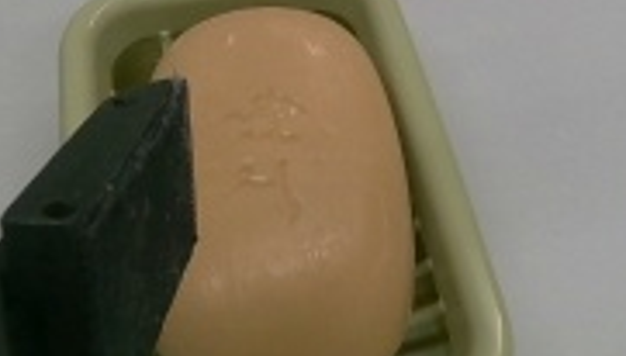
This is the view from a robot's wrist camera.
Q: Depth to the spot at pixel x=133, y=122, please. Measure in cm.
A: roughly 8.5 centimeters
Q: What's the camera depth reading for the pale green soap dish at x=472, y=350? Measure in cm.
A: roughly 15.2 centimeters
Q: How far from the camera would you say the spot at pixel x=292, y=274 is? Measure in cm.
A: roughly 14.5 centimeters
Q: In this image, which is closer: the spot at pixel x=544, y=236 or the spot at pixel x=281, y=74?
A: the spot at pixel x=281, y=74
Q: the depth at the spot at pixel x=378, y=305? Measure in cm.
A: roughly 15.0 centimeters
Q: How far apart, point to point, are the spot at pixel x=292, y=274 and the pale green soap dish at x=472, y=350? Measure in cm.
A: roughly 3.9 centimeters
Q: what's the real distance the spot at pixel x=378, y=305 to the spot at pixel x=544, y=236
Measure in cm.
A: roughly 6.5 centimeters
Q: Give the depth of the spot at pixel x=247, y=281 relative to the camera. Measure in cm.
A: roughly 14.5 centimeters
